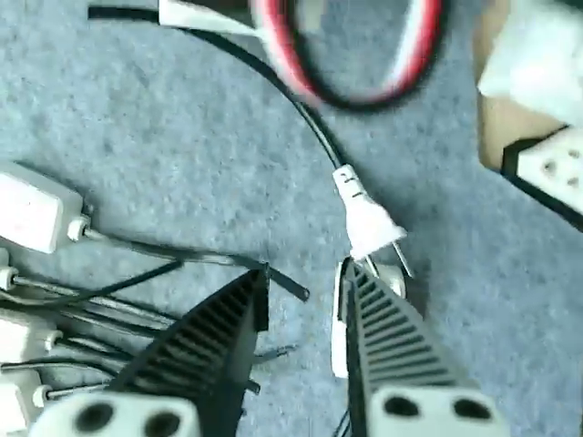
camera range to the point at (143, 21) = 0.18 m
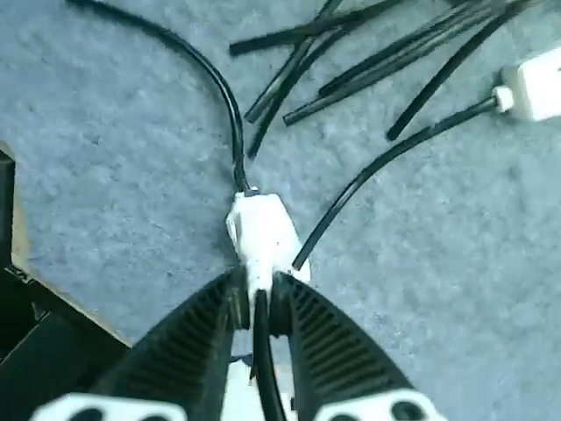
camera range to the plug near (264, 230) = 0.15 m
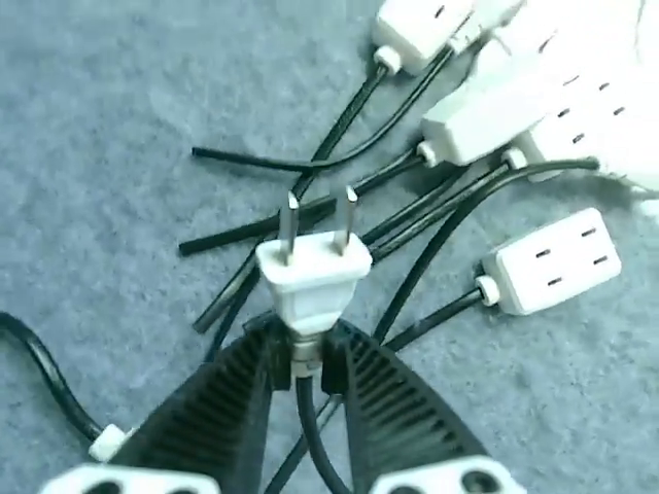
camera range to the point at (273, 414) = 0.18 m
